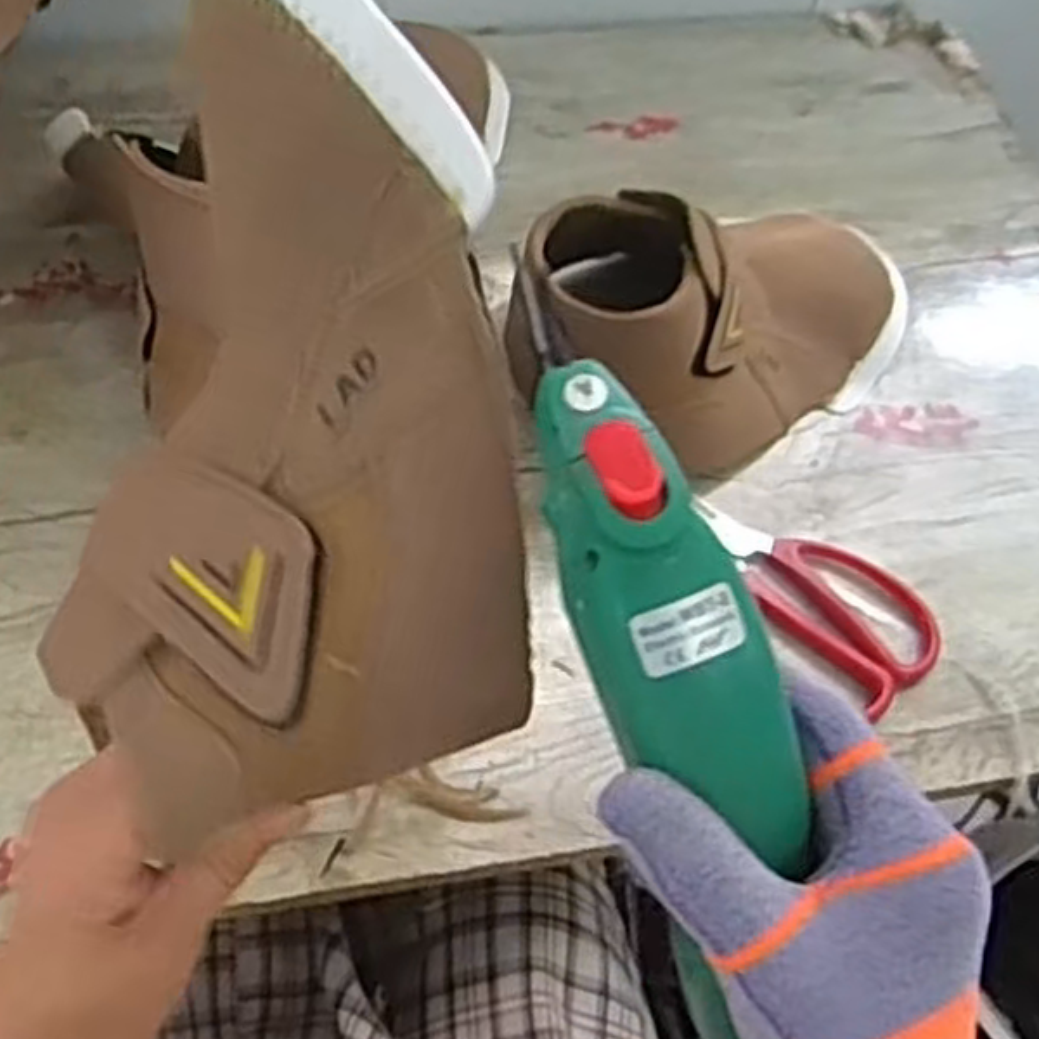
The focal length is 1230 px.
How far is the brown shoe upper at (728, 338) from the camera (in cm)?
68.1
